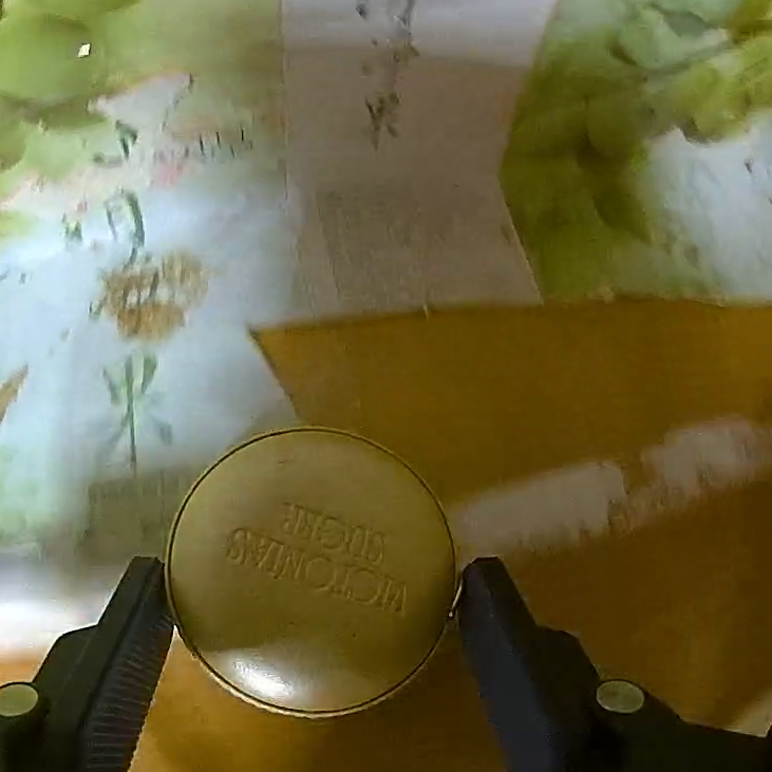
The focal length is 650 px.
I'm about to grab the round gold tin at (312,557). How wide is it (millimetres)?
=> about 50mm
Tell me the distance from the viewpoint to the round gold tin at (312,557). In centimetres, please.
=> about 10.6cm
